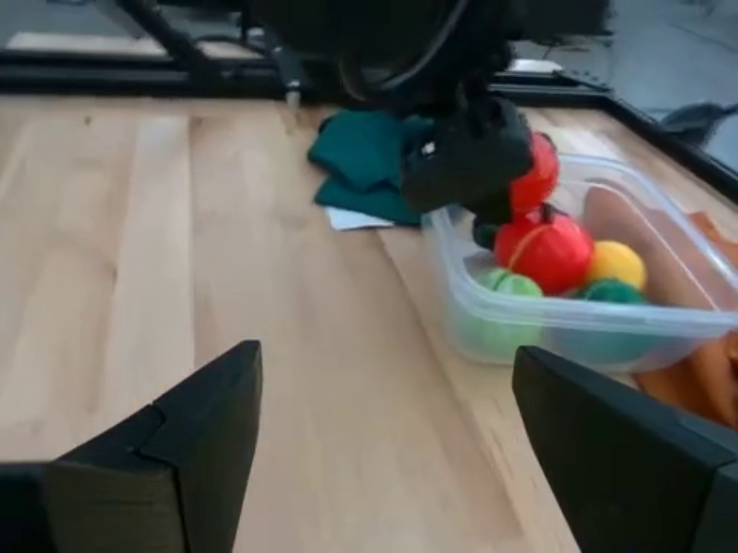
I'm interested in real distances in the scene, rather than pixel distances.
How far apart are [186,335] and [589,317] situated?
212mm

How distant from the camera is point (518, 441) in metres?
0.27

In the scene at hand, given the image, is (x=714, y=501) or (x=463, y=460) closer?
(x=714, y=501)

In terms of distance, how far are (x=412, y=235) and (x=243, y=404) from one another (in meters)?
0.31

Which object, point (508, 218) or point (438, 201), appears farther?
point (508, 218)

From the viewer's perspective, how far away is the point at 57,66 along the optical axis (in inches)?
19.20

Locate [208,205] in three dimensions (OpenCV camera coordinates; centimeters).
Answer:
(-12.3, -5.4, 37.7)

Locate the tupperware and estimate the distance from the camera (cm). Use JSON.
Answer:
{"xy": [588, 284], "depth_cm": 32.3}

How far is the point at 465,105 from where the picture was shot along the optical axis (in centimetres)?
24.0

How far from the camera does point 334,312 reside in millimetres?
313

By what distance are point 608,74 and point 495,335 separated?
3.98 meters

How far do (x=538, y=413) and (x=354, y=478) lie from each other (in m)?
0.15

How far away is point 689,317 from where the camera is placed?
0.842 feet

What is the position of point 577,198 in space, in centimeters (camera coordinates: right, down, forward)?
(16.2, -6.1, 40.3)

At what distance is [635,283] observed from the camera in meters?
0.33

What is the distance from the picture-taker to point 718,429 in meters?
0.07

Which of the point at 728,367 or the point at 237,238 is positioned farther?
the point at 237,238

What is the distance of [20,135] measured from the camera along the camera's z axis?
1.343 ft
